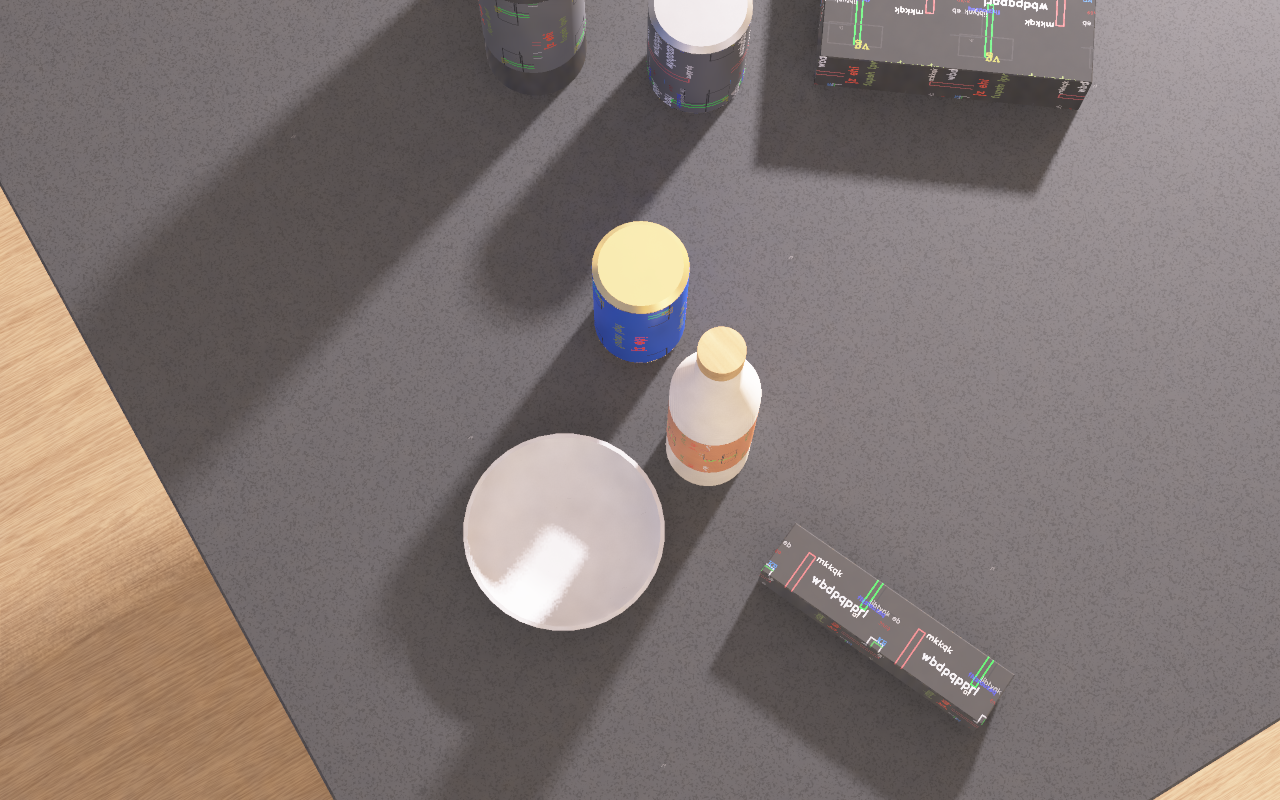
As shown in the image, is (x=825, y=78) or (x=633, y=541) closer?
(x=633, y=541)

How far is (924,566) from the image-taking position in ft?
4.747

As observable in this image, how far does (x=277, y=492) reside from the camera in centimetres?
145.8

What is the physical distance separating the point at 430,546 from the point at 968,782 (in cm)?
40.8

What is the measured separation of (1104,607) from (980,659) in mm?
110

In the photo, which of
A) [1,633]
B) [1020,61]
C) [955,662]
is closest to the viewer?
[955,662]

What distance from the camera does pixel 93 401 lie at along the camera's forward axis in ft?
7.968

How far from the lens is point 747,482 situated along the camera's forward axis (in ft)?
4.799

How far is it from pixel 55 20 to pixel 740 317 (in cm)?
56.8

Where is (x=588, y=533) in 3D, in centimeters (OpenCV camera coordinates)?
(-3.6, 9.4, 144.8)

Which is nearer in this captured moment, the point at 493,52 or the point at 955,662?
the point at 955,662

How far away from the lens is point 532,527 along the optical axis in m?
1.449

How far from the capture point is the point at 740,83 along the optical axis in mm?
1533

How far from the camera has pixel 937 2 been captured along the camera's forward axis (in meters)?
1.512

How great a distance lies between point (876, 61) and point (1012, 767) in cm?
51.5

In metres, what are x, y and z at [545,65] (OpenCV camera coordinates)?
(-0.069, -0.244, 1.495)

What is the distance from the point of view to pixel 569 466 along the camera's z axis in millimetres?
1452

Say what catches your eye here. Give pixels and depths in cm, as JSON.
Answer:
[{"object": "can", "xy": [697, 51], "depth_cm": 143.7}, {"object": "box", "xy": [885, 627], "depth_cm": 139.8}]
